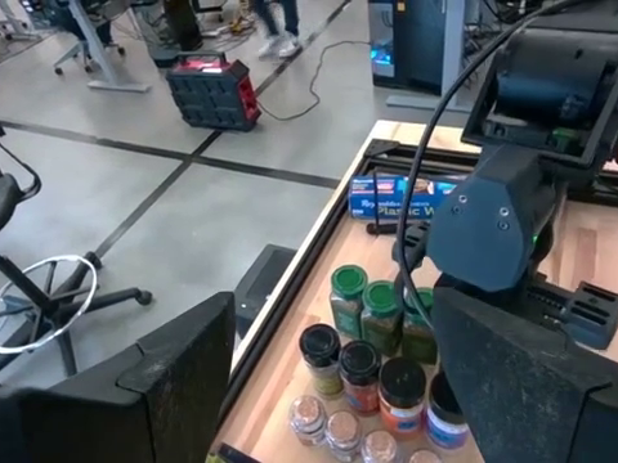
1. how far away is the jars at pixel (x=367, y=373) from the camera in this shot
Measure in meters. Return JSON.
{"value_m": 0.4}
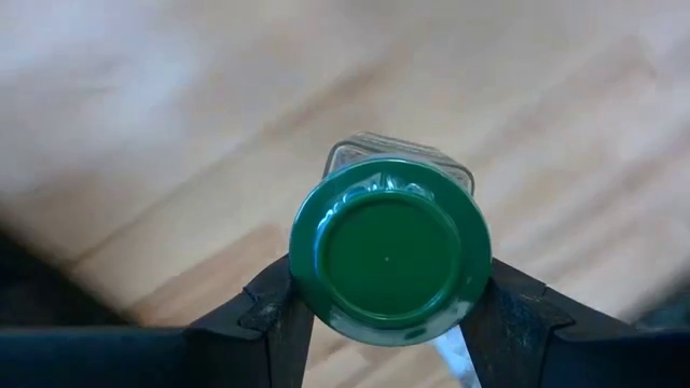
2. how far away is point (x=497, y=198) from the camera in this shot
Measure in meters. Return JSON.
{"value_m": 0.3}
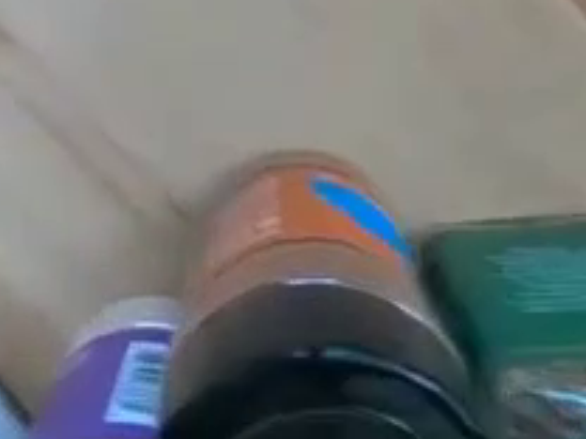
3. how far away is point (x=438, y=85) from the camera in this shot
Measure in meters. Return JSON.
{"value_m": 0.2}
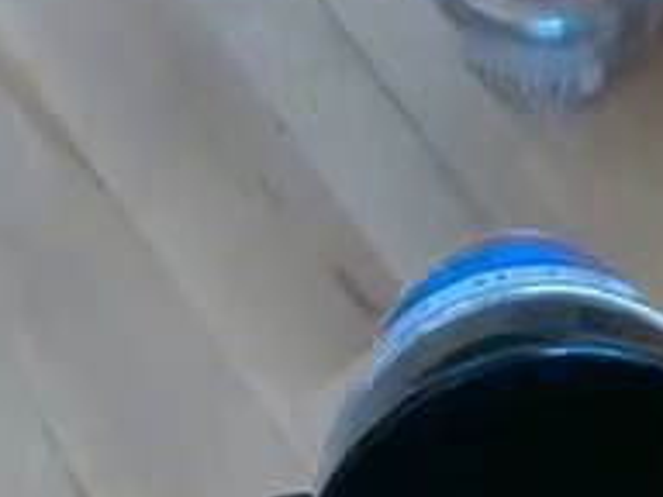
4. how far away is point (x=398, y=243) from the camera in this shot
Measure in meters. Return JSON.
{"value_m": 0.3}
